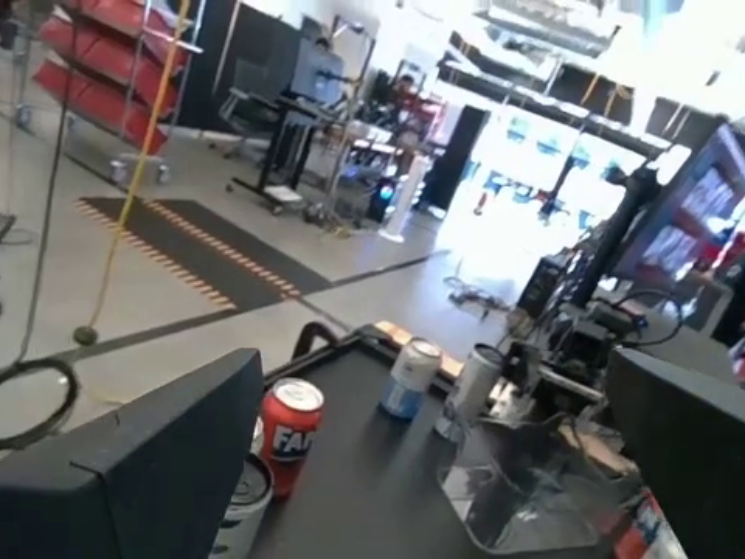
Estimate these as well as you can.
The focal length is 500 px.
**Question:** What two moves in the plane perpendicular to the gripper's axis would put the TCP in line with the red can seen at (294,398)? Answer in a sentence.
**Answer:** Go 0.12m left and 0.24m down.

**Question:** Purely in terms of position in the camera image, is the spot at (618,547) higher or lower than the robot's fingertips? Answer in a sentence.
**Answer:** The spot at (618,547) is lower in the camera image.

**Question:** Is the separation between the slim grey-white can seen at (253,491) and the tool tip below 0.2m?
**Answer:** No.

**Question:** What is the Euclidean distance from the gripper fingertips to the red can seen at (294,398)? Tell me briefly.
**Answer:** approx 0.45m

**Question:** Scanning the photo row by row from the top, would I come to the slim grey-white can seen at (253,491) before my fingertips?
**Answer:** No.

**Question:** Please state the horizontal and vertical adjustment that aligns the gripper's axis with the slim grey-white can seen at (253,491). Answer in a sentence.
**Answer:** Shift 0.11m left and 0.21m down.

